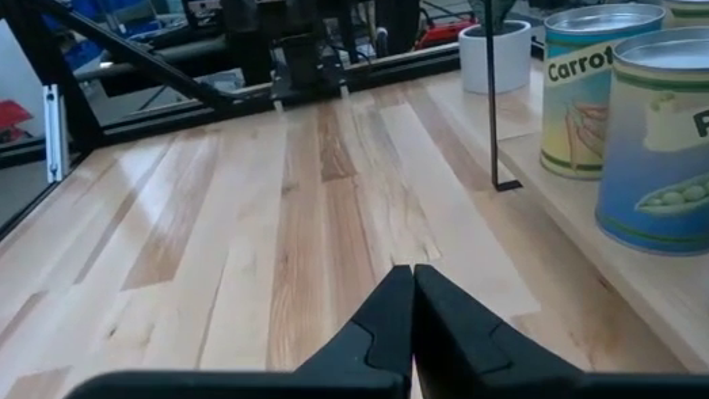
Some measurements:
Prompt: How far is the spot at (79,285) to the spot at (240,80) in mm?
Response: Approximately 718 millimetres.

Prompt: How far is the spot at (209,135) to the spot at (547,224) in mm?
Response: Approximately 517 millimetres.

Prompt: How far is the spot at (239,54) to the spot at (267,348) in mm?
Response: Approximately 845 millimetres.

Prompt: Farther one, the spot at (240,80) or the spot at (209,135)?
Response: The spot at (240,80).

Prompt: I need to know which of the spot at (547,224) and the spot at (239,54) is farther from the camera.
Response: The spot at (239,54).

Prompt: Determine whether the spot at (267,348) or the spot at (186,219) is closer to the camera.
Response: The spot at (267,348).

Prompt: Depth of the spot at (79,285) from the viewer in mm?
Response: Approximately 392 millimetres.

